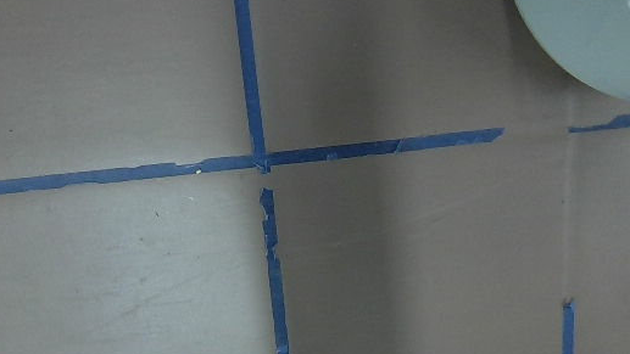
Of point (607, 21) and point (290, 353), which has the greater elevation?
point (607, 21)
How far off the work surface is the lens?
41.6 centimetres
